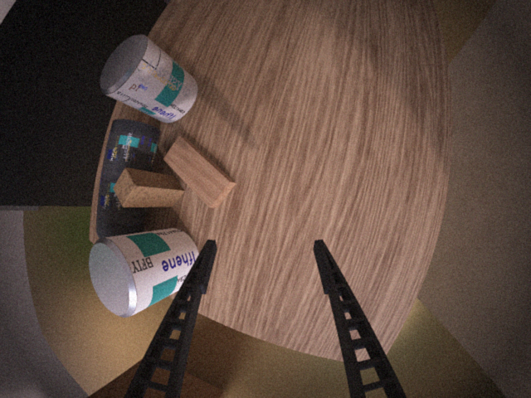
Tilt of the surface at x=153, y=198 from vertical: 0°
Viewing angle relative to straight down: 14°
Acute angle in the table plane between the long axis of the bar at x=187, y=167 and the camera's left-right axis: 40°
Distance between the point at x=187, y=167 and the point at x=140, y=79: 109 mm
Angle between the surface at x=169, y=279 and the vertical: 0°
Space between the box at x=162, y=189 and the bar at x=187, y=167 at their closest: 12 mm
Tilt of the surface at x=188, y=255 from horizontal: 90°
